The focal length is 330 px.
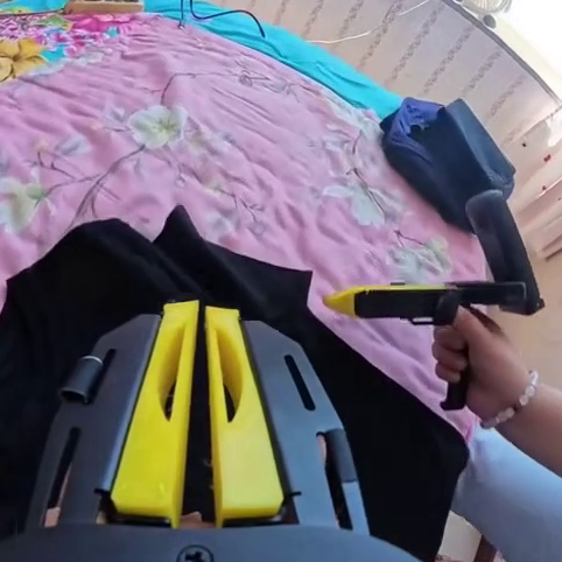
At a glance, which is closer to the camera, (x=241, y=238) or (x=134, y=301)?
(x=134, y=301)

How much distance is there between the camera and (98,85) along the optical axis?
419 mm

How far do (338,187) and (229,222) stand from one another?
21.0 centimetres

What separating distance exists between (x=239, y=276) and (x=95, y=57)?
52.5cm

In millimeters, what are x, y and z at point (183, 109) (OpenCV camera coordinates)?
(-136, -264, 446)

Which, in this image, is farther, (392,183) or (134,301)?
(392,183)

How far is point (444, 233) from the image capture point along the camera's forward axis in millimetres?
578

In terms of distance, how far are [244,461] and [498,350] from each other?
0.270 meters

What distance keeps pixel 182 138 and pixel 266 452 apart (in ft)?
1.452

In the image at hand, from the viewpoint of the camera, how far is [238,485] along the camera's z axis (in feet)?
0.200

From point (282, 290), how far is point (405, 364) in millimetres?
182

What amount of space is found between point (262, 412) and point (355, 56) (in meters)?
1.605

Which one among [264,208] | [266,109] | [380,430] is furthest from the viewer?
[266,109]

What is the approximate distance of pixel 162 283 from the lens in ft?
0.980

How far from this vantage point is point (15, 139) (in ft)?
1.009

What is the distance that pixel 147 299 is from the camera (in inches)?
11.26

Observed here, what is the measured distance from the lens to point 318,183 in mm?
494

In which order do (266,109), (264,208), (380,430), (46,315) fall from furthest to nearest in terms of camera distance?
(266,109) > (264,208) > (380,430) > (46,315)

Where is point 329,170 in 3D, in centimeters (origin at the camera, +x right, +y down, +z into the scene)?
(8.2, -17.7, 52.2)

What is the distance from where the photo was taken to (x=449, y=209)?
586mm

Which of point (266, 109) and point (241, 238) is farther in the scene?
point (266, 109)

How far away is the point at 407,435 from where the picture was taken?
336mm

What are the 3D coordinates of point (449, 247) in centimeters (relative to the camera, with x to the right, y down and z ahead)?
(30.6, -6.2, 56.3)
